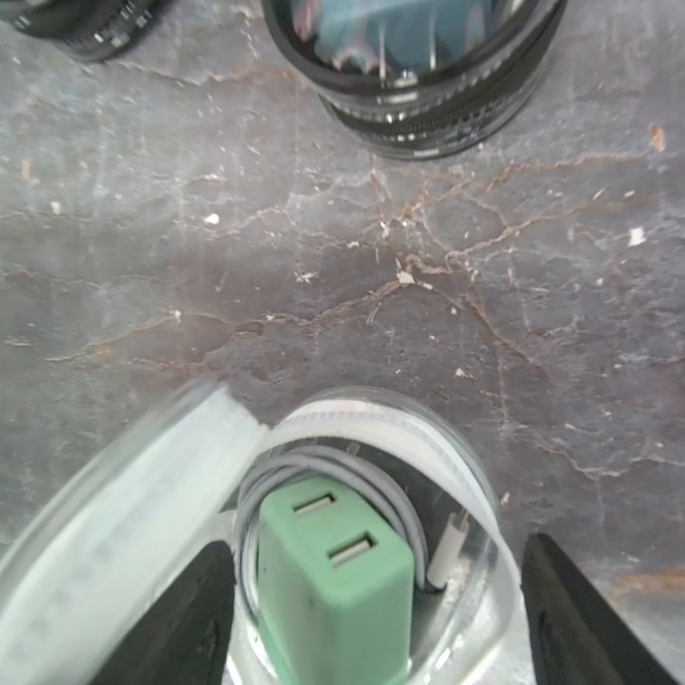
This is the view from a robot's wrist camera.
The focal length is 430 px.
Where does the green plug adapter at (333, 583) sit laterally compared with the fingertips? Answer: 0.3 in to the left
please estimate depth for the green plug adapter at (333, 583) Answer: 3.5 in
